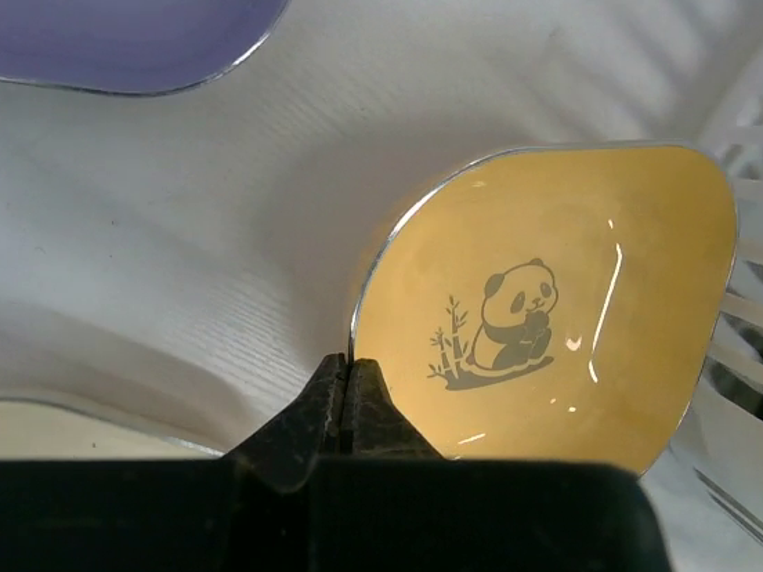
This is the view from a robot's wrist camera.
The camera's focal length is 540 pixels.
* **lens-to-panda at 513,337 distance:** 20 cm.
